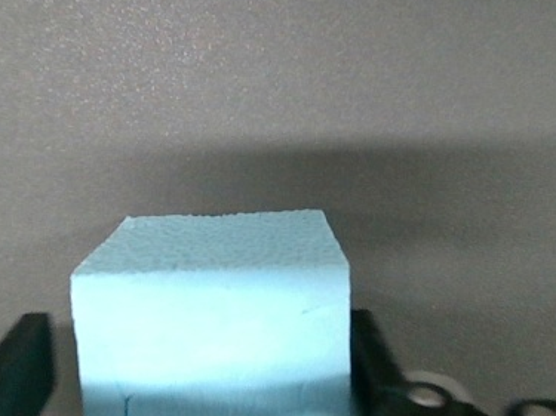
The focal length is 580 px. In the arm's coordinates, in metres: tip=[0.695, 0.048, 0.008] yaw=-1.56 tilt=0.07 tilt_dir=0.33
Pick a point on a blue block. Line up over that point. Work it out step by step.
Blue block: at (214, 345)
Going straight down, the gripper lands at: (199, 355)
Gap right in the image ≈ 0.008 m
Gap up in the image ≈ 0.023 m
Image right, in the arm's axes = (cos(yaw), sin(yaw)) = (cos(-1.56), sin(-1.56)) = (0.011, -1.000)
Image up, in the arm's axes = (-sin(yaw), cos(yaw)) = (1.000, 0.011)
Move = gap right * image right + gap up * image up = 0.008 * (0.011, -1.000) + 0.023 * (1.000, 0.011) = (0.023, -0.008) m
Goal = tip + move = (0.695, 0.048) + (0.023, -0.008) = (0.718, 0.040) m
Length of the move = sqrt(0.023^2 + (-0.008)^2) = 0.024 m
Already lined up (within 0.02 m)? 0.024 >= 0.02, so no
